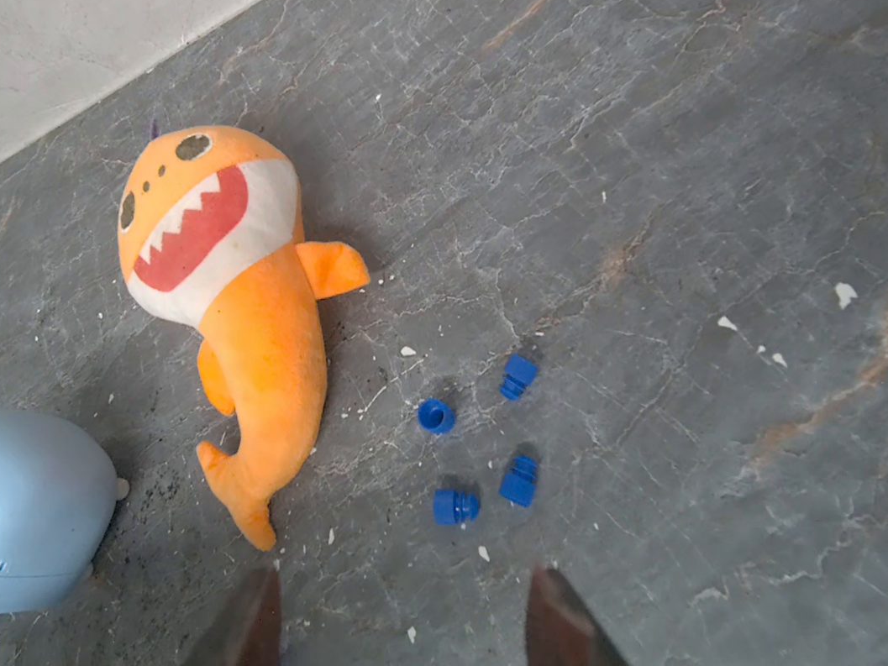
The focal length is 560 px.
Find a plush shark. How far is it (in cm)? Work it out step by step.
Position in the image: (244, 290)
Opposite edges: (184, 130), (315, 443)
Size in pixels = sqrt((315 - 184)**2 + (443 - 130)**2) = 339 px
Physical size ~ 18.5 cm
Distance = focal length * physical size / size in pixels = 560 * 18.5 / 339 = 30.6 cm
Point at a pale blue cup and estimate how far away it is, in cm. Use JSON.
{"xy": [6, 516], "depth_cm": 29.9}
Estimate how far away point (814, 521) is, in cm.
22.7
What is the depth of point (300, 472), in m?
0.328
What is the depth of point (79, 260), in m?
0.481
